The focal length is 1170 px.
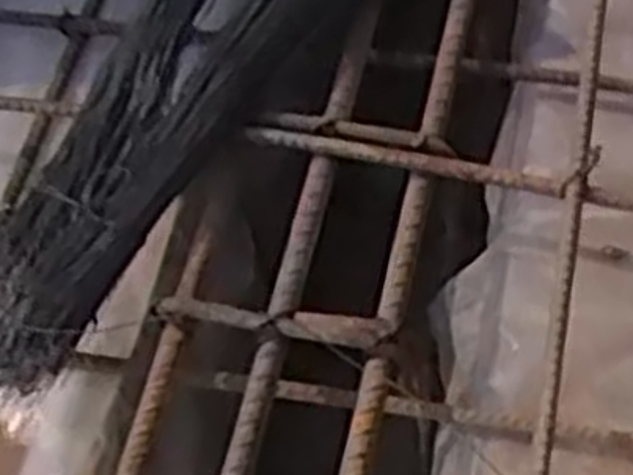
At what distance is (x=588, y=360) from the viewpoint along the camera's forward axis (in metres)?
0.539

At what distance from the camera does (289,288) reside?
522mm

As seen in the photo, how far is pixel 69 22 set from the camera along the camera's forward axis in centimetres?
64.2

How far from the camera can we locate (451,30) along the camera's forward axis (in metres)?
0.580

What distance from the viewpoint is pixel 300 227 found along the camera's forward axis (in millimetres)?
535

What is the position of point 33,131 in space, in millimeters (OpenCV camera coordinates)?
(-134, -51, 606)

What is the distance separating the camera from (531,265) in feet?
1.844

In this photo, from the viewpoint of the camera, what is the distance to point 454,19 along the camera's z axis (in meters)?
0.585

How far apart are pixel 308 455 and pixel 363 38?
300mm

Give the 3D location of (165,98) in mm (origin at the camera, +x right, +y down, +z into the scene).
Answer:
(-65, -62, 548)

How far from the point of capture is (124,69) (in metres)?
0.559

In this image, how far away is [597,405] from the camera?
0.528 meters

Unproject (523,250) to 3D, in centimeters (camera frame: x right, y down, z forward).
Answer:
(10.3, 0.7, 56.8)
